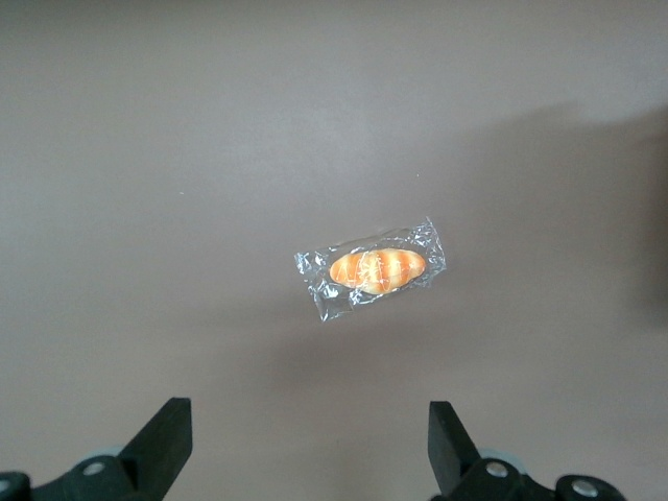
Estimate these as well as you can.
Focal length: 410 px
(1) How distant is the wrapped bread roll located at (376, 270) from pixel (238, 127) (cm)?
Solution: around 27.5 cm
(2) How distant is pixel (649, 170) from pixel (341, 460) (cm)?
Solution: around 62.3 cm
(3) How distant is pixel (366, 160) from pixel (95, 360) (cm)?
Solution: around 49.6 cm
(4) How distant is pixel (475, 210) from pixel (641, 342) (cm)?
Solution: around 32.7 cm
